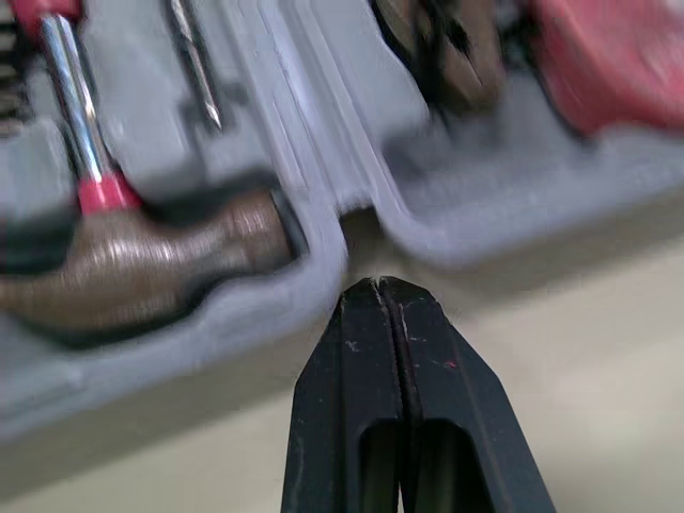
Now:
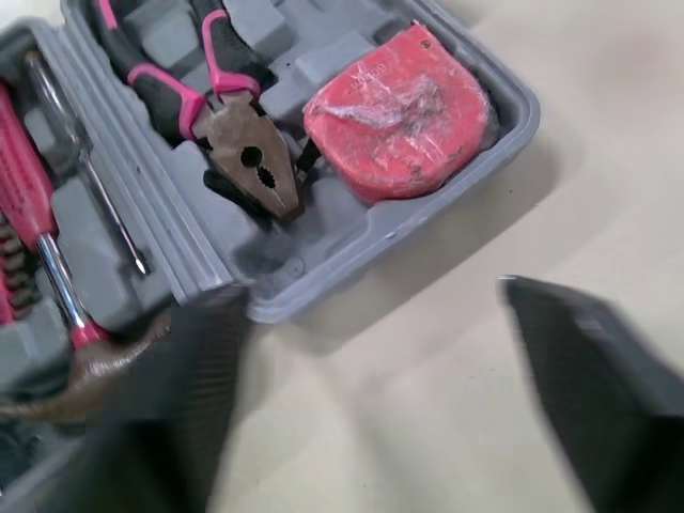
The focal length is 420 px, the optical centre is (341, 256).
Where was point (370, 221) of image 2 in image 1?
[611, 152]
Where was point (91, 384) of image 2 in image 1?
[106, 274]
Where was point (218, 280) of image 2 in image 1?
[362, 166]
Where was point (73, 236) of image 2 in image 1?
[112, 31]
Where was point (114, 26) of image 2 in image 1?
out of view
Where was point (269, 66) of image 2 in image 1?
out of view
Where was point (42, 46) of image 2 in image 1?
out of view
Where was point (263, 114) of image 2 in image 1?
out of view
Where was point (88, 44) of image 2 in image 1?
out of view
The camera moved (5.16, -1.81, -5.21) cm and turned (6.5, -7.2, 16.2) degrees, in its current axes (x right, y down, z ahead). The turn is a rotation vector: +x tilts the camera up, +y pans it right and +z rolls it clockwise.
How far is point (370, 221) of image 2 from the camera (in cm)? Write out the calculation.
Same point in image 1: (611, 152)
Lens distortion: small
Corrected for the turn = (611, 152) rotated by (-6.5, 7.2, -16.2) degrees = (644, 112)
Disparity in x = 644 − 370 = 274 px
Pixels from centre = 644 − 341 = 303 px
Depth = (focal length × move right − pixels from centre × move ahead) / disparity = (420 × 5.16 − 303 × (-5.21)) / 274 = (2167.2 − (-1578.63)) / 274 = 3745.83 / 274 = 13.7 cm
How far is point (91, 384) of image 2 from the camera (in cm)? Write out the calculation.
Same point in image 1: (106, 274)
Lens distortion: small
Corrected for the turn = (106, 274) rotated by (-6.5, 7.2, -16.2) degrees = (187, 375)
Disparity in x = 187 − 91 = 96 px
Pixels from centre = 187 − 341 = -154 px
Depth = (focal length × move right − pixels from centre × move ahead) / disparity = (420 × 5.16 − (-154) × (-5.21)) / 96 = (2167.2 − 802.34) / 96 = 1364.86 / 96 = 14.2 cm
